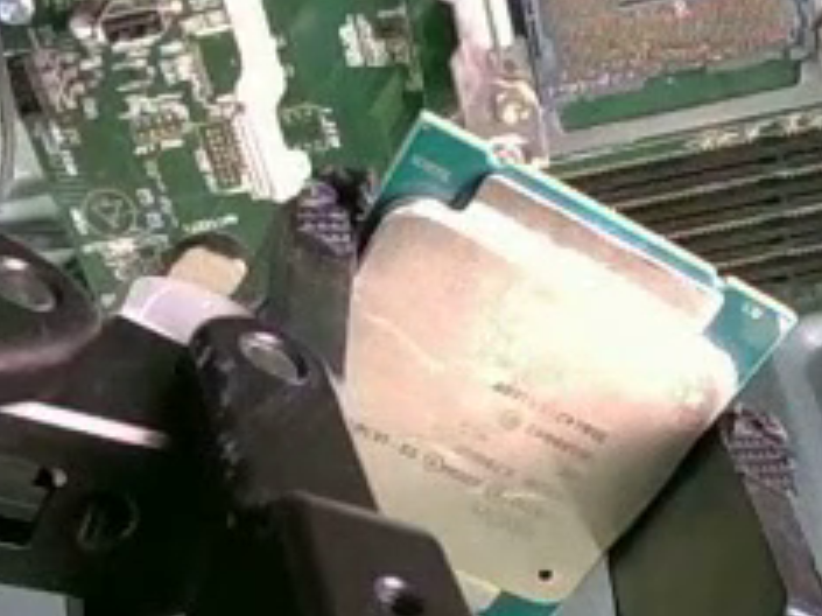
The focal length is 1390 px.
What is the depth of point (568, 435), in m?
0.151
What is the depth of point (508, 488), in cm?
15.4
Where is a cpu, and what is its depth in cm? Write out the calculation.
Location: (536, 397)
Edge pixels: (358, 213), (663, 486)
Span in pixels = √((663 − 358)² + (486 − 213)²) = 409 px
Physical span ≈ 4.5 cm
Depth = focal length × physical span ÷ span in pixels = 1390 × 4.5 ÷ 409 = 15.3 cm
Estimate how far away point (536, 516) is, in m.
0.156
